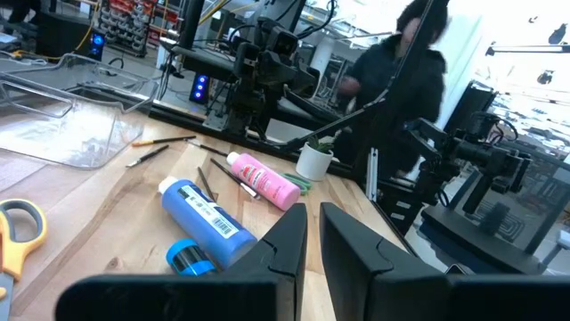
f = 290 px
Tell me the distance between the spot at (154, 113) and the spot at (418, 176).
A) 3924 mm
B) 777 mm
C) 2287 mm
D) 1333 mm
B)
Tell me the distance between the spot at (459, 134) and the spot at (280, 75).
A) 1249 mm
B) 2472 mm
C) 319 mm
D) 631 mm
D)
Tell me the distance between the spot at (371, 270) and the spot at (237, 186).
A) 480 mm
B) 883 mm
A)
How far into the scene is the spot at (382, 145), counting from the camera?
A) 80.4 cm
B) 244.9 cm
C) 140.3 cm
A)
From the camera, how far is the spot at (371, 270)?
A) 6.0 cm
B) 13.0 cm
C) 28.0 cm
A)
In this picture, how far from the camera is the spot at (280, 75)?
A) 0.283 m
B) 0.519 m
B)
